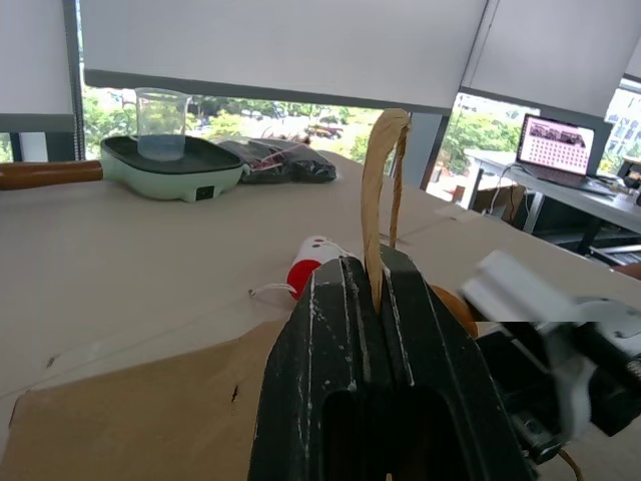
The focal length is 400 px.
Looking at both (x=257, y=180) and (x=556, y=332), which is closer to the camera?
(x=556, y=332)

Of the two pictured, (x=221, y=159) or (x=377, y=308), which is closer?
(x=377, y=308)

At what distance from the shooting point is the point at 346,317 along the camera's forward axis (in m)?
0.066

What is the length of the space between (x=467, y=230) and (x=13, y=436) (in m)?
0.645

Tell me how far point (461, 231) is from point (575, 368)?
525 mm

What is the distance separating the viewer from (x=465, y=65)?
4.579ft

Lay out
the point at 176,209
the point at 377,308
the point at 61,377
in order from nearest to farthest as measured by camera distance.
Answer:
1. the point at 377,308
2. the point at 61,377
3. the point at 176,209

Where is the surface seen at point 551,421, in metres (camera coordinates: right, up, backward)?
(0.103, -0.081, -0.173)

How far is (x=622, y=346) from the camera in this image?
155 millimetres

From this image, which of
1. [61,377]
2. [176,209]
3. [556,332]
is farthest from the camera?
[176,209]

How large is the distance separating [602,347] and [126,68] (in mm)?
834

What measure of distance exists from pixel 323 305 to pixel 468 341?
2.4 cm

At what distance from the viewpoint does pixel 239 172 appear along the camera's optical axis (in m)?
0.618

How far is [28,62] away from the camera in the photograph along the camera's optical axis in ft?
2.053

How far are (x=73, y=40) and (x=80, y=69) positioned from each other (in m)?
0.046

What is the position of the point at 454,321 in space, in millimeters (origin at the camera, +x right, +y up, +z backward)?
(22, -13, -65)

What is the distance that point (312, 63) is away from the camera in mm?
980

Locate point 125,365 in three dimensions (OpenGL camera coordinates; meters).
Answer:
(-0.141, -0.091, -0.282)

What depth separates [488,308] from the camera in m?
0.176

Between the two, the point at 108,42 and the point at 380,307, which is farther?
the point at 108,42

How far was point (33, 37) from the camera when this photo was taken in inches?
24.34

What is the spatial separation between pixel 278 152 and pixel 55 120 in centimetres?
39.2

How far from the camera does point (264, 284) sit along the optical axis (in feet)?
1.344
